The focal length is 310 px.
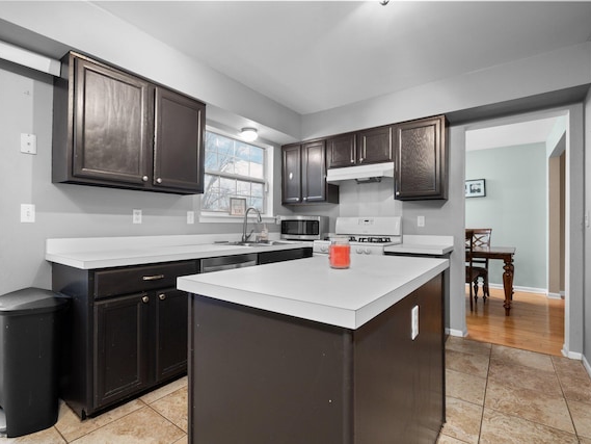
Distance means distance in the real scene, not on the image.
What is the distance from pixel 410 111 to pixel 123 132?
273cm

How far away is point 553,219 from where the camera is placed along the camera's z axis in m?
5.03

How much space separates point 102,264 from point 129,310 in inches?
13.5

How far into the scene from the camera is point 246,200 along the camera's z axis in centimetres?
377

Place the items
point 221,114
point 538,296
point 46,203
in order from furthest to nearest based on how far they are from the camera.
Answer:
point 538,296 → point 221,114 → point 46,203

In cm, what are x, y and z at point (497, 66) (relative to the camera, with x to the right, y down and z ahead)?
(180, -140, 284)

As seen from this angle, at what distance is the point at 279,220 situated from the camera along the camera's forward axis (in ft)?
13.7

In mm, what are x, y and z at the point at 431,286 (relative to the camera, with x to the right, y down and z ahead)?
(649, 308, 1507)

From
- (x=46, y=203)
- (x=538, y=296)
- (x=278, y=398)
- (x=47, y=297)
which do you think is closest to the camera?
(x=278, y=398)

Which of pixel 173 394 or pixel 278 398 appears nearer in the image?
pixel 278 398

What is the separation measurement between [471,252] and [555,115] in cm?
188

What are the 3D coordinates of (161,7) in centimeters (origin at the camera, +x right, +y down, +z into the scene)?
(-91, -145, 208)

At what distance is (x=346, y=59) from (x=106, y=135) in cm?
205

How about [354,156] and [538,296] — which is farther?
[538,296]

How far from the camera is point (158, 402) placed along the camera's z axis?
1919 mm

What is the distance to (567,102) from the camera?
281 centimetres

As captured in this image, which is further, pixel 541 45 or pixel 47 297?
pixel 541 45

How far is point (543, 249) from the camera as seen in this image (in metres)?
5.24

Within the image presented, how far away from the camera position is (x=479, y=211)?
19.3 ft

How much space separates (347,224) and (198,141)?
2.03m

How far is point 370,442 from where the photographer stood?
862 mm

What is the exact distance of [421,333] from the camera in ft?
4.39

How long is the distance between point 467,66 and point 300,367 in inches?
122
